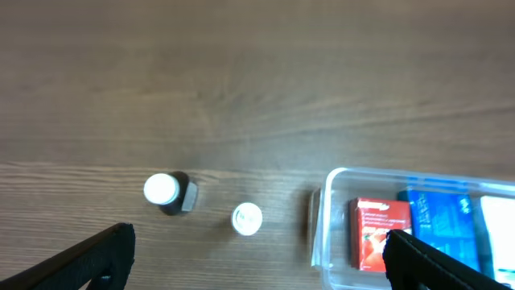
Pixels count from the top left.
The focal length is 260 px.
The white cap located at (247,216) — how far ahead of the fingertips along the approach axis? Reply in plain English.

The approach depth from the fingertips to the white cap located at (247,216) is about 0.205 m.

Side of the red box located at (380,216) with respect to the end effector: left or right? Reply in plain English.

To bring the tool in line with the red box located at (380,216), nudge it right.

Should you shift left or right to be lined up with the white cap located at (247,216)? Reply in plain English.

Compared with the jaws, the white cap located at (247,216) is off to the left.

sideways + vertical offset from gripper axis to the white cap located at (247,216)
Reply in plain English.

To line the gripper up with the white cap located at (247,216) in its own frame, it should move 0.015 m to the left and 0.169 m down.

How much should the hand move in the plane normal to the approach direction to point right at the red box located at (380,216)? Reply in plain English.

To center the red box located at (380,216) on the tool axis, the gripper moves 0.156 m to the right and 0.155 m down.

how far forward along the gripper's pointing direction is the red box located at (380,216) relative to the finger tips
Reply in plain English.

Along the gripper's pointing direction, the red box located at (380,216) lies ahead of the fingertips by 0.189 m.

